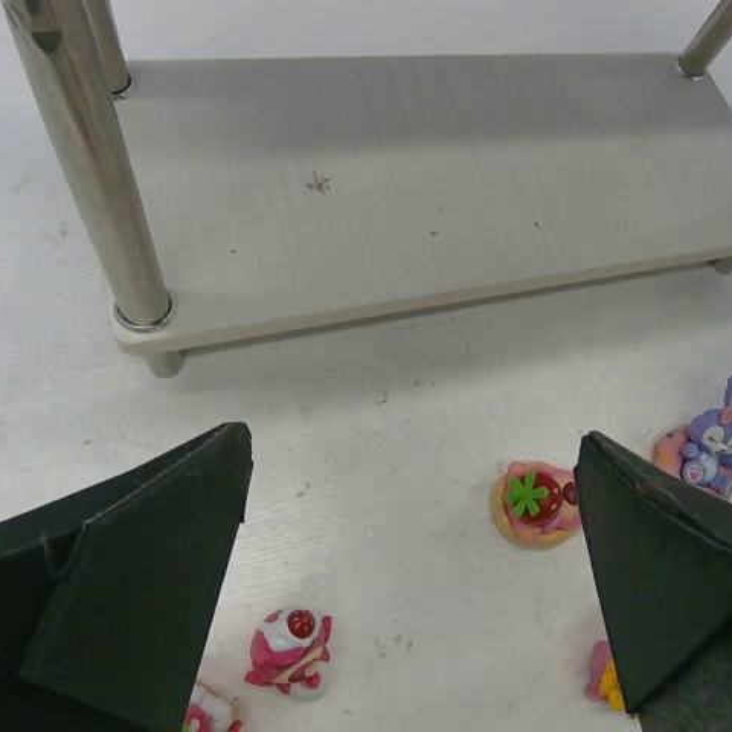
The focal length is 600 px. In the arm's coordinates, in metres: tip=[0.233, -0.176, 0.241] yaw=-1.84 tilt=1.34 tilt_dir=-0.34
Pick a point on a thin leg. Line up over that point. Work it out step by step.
Thin leg: at (54, 34)
Going straight down, the gripper lands at: (323, 564)
Offset right in the image ≈ -0.105 m
Offset up in the image ≈ 0.103 m
Image right, in the arm's axes = (cos(yaw), sin(yaw)) = (cos(-1.84), sin(-1.84)) = (-0.266, -0.964)
Image up, in the arm's axes = (-sin(yaw), cos(yaw)) = (0.964, -0.266)
Move = offset right * image right + offset up * image up = -0.105 * (-0.266, -0.964) + 0.103 * (0.964, -0.266) = (0.127, 0.074) m
New position = tip + move = (0.233, -0.176) + (0.127, 0.074) = (0.360, -0.102) m
Distance to move = sqrt(0.127^2 + 0.074^2) = 0.147 m
Lined up before moving (within 0.02 m)? 0.147 >= 0.02, so no
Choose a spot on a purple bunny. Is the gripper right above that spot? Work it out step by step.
Purple bunny: at (717, 433)
Going straight down, the gripper lands at: (323, 564)
Offset right in the image ≈ 0.248 m
Offset up in the image ≈ 0.088 m
Image right, in the arm's axes = (cos(yaw), sin(yaw)) = (cos(-1.84), sin(-1.84)) = (-0.266, -0.964)
Image up, in the arm's axes = (-sin(yaw), cos(yaw)) = (0.964, -0.266)
Move = offset right * image right + offset up * image up = 0.248 * (-0.266, -0.964) + 0.088 * (0.964, -0.266) = (0.019, -0.262) m
New position = tip + move = (0.233, -0.176) + (0.019, -0.262) = (0.252, -0.438) m
Distance to move = sqrt(0.019^2 + (-0.262)^2) = 0.263 m
Lined up (within 0.02 m)? 0.263 >= 0.02, so no
